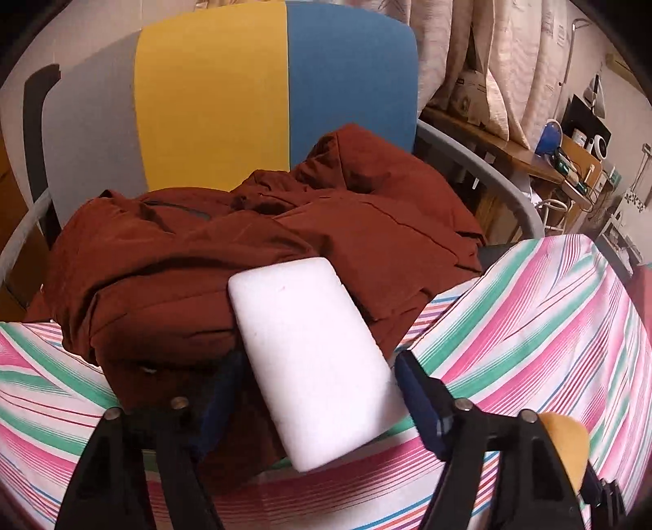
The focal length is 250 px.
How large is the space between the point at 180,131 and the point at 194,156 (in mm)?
77

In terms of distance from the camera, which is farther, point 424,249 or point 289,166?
point 289,166

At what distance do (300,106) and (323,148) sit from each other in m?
0.249

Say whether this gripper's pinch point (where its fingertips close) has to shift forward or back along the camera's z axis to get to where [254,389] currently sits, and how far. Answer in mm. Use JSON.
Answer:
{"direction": "back", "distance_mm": 34}

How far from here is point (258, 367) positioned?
0.090m

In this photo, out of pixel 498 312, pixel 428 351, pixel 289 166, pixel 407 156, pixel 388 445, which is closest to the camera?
pixel 388 445

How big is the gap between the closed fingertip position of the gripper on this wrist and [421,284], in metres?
0.068

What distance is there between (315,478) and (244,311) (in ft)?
0.291

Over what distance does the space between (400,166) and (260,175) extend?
0.208 m

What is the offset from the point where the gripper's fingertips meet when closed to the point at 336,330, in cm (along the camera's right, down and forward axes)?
(0.7, -1.6, -3.0)

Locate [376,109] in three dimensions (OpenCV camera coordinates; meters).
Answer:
(0.148, -0.463, 0.528)

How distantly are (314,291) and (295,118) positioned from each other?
1.846 feet

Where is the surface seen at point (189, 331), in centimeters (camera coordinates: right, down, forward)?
(-5.5, 2.0, 9.3)

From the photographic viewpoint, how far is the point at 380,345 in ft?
0.418

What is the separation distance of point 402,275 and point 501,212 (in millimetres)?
695

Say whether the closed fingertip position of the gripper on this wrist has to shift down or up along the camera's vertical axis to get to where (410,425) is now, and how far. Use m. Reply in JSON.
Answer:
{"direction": "down", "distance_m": 0.042}

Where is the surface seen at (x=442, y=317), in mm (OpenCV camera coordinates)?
(80, 21, 150)

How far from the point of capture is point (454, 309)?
0.518 ft

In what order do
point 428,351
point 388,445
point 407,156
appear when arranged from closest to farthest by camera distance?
point 388,445 → point 428,351 → point 407,156

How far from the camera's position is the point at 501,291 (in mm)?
172

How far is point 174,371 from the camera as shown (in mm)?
86

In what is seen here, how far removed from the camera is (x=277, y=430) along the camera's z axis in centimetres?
8.4

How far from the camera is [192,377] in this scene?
0.087 m

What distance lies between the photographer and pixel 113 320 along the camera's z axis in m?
0.079

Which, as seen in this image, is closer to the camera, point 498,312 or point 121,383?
point 121,383

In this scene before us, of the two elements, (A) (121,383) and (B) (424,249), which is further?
(B) (424,249)

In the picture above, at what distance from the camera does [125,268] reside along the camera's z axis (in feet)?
0.278
